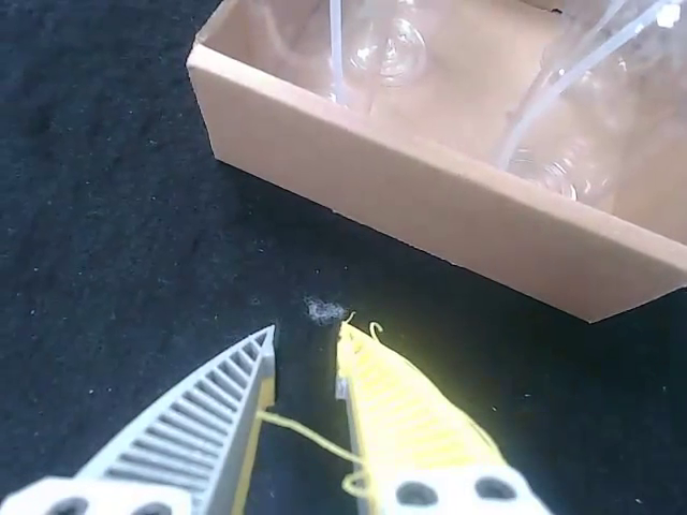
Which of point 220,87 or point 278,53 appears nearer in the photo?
point 220,87

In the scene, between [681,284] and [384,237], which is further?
[384,237]

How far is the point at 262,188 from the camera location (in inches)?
7.12

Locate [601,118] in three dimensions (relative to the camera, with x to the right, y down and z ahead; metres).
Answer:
(0.111, -0.054, 0.200)

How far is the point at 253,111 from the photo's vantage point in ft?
0.45

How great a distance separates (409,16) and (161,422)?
0.629 feet

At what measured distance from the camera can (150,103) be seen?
191mm

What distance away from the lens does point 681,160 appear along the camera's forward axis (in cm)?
16.4

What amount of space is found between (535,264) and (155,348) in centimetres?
12.4

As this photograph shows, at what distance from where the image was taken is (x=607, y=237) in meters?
0.13

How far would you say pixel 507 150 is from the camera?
0.629 ft

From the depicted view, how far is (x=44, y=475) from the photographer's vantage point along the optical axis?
0.473 feet

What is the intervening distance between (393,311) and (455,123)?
81 mm

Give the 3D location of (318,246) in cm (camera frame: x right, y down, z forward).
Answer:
(-0.4, -0.2, 17.5)

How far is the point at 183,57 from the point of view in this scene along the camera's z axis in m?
0.20

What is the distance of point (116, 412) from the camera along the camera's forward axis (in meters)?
0.15

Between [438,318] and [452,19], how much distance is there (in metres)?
0.13

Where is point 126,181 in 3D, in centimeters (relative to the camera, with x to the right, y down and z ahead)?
(-7.4, -2.5, 17.9)

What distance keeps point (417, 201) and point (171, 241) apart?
0.284ft
